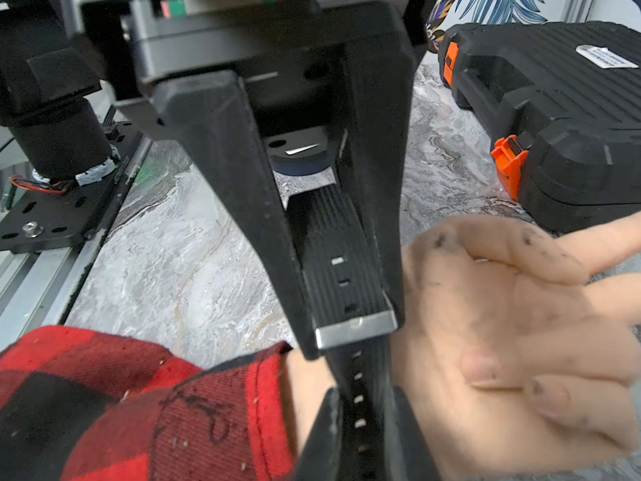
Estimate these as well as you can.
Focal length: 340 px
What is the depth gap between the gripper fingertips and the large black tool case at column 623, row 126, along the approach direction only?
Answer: 8.3 in
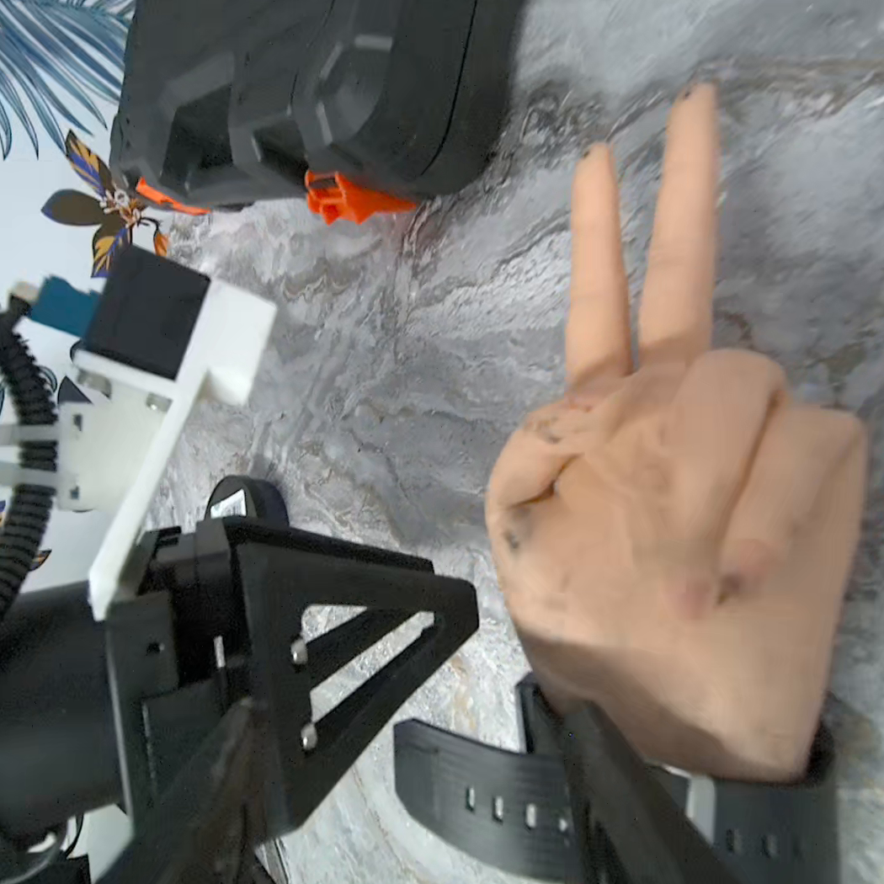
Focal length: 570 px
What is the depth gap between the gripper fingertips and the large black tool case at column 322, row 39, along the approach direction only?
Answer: 8.1 in
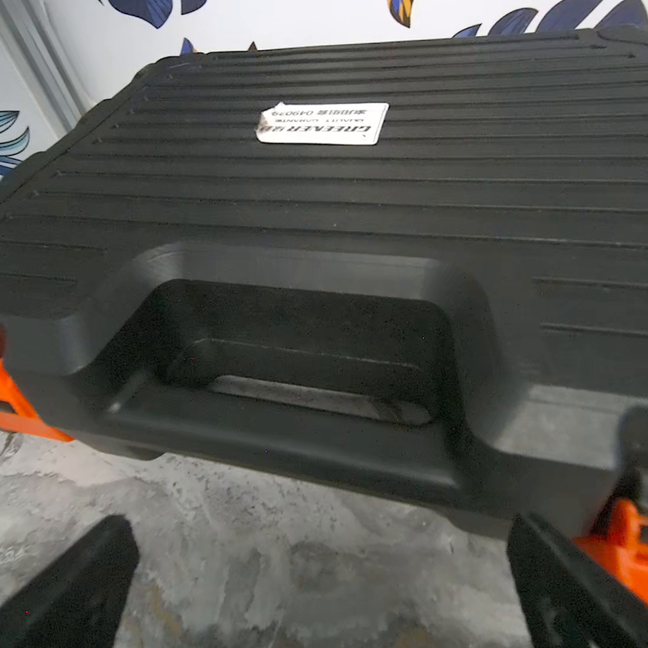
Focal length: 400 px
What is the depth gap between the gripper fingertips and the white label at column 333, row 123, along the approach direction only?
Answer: 6.0 in
